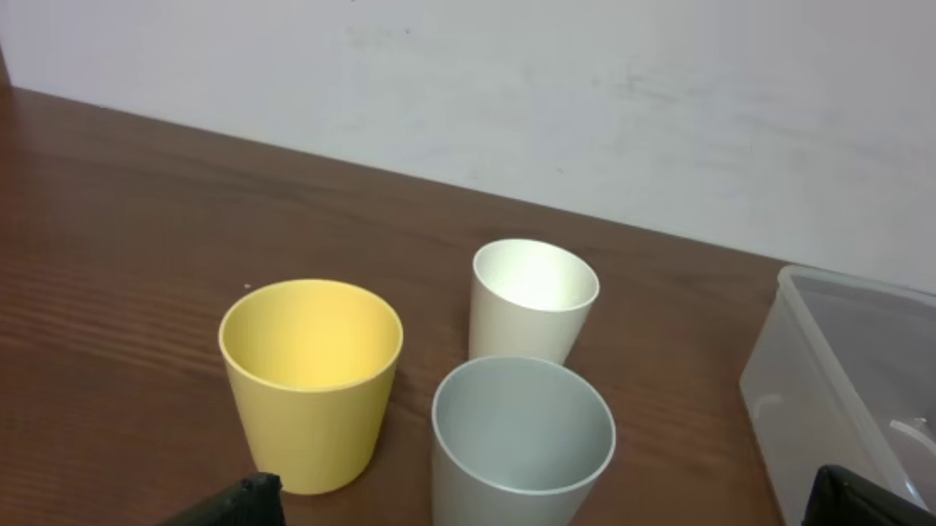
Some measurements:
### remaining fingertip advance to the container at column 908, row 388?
27 centimetres

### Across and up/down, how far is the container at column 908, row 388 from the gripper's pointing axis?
right: 28 centimetres, down: 16 centimetres

